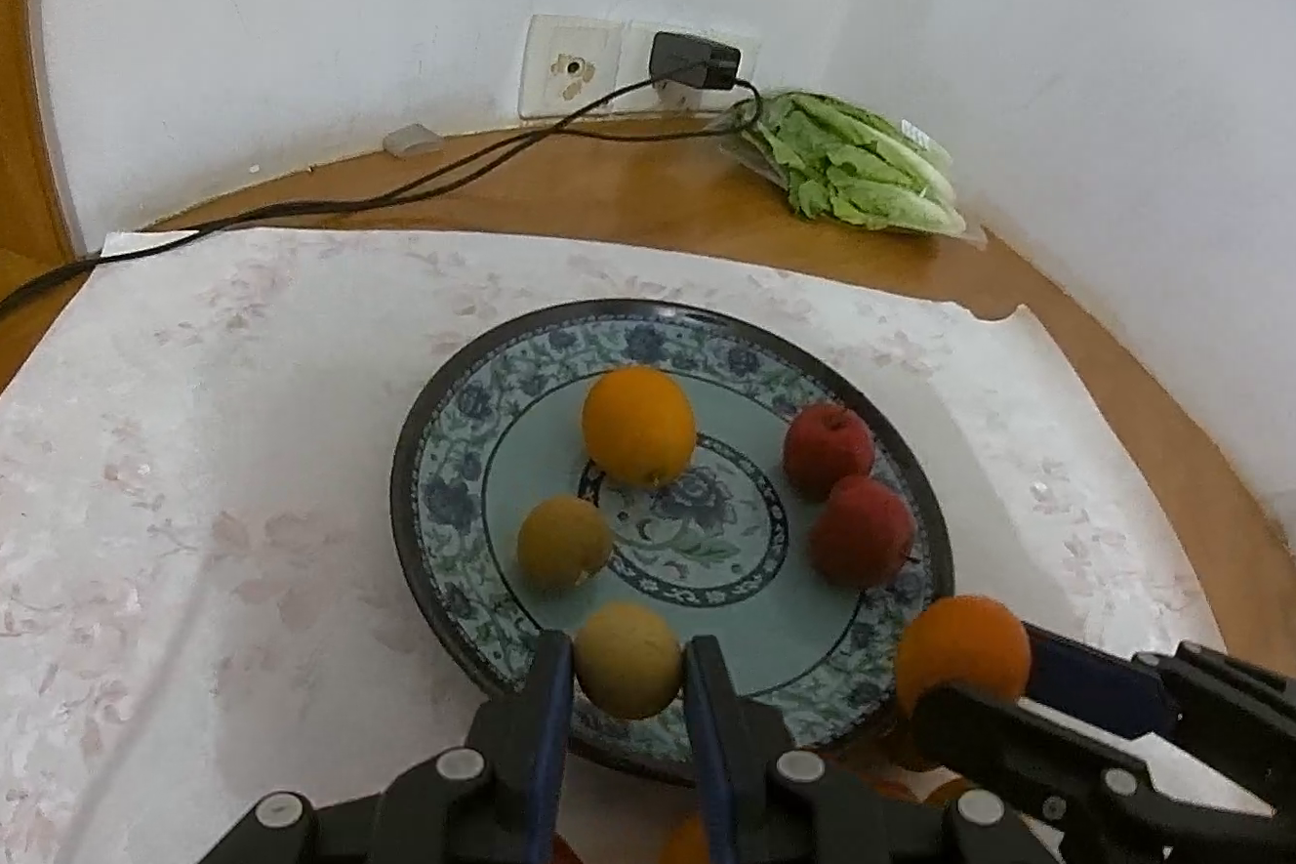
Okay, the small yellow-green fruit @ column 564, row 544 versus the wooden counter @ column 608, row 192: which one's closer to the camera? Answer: The small yellow-green fruit
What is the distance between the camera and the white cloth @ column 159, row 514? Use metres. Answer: 0.148 m
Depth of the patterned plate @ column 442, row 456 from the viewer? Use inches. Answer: 6.7 in
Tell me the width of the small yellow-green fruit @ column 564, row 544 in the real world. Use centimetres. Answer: 2.5 cm
